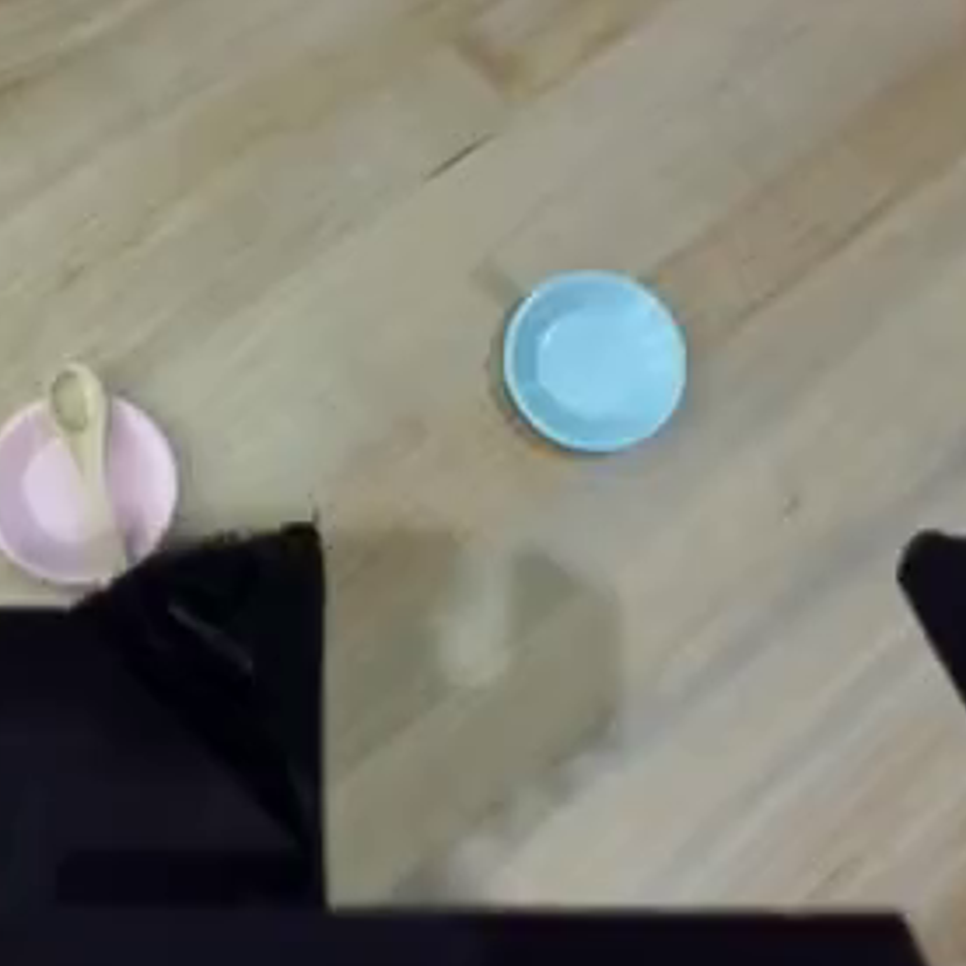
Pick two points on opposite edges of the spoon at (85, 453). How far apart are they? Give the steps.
Actual size ≈ 8.3 cm
Endpoints: (73, 365), (100, 562)
Size in pixels = sqrt((100 - 73)^2 + (562 - 365)^2) = 199 px
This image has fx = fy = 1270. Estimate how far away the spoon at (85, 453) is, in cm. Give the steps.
Distance from the camera = focal length * actual size / size in pixels = 1270 * 8.3 / 199 = 53.0 cm
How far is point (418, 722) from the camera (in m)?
0.528
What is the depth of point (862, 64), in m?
0.589
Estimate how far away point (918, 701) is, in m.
0.546
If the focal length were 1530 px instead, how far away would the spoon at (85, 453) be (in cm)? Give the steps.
Distance from the camera = focal length * actual size / size in pixels = 1530 * 8.3 / 199 = 63.8 cm
